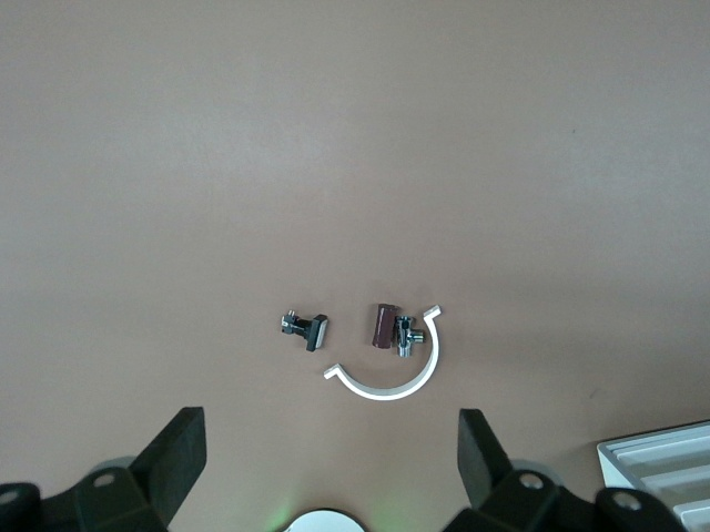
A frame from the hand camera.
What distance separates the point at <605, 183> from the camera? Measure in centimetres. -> About 59.4 centimetres
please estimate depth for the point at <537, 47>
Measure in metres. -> About 0.572 metres
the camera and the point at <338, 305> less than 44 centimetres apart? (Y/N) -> N
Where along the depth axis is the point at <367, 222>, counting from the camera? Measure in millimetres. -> About 623 millimetres
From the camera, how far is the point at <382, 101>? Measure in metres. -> About 0.596 metres
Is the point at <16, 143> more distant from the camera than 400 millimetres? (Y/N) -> Y
